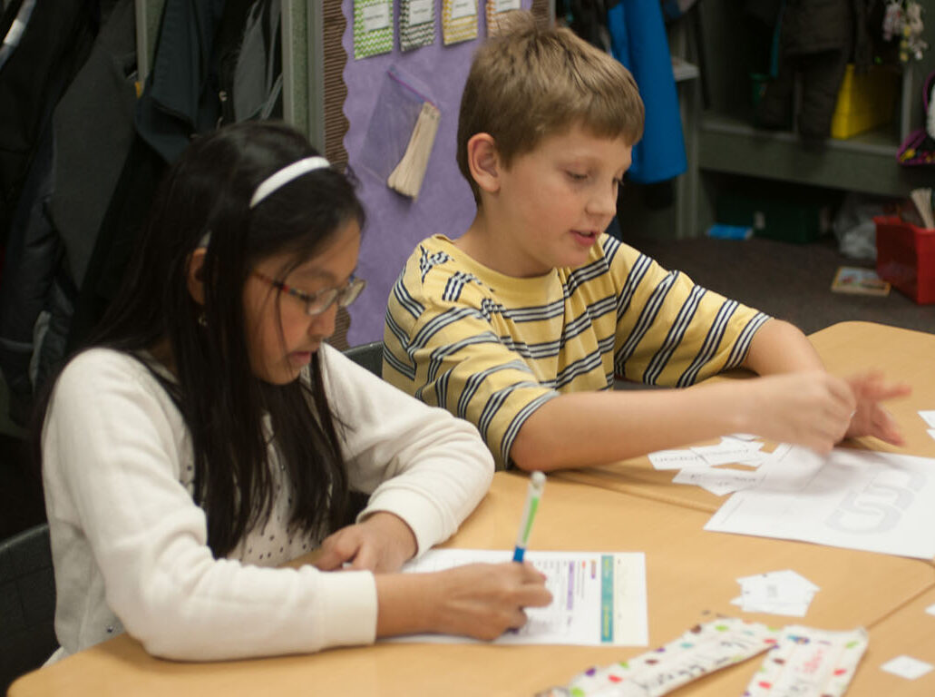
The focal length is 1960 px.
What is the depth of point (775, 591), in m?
1.50
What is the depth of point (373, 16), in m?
2.51
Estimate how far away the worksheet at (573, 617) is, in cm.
149.3
